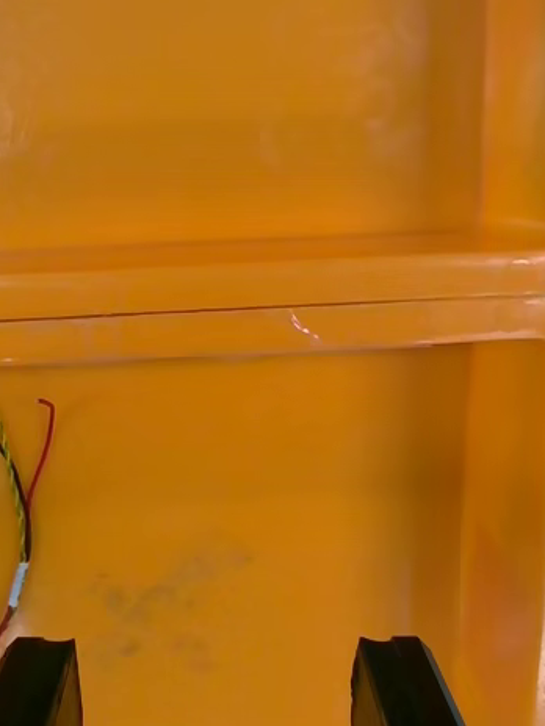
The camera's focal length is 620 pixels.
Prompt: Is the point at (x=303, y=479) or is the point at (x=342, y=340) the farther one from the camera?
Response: The point at (x=303, y=479).

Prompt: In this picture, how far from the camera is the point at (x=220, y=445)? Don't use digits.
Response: Eleven inches.

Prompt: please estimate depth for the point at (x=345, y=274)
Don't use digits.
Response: Eight inches.

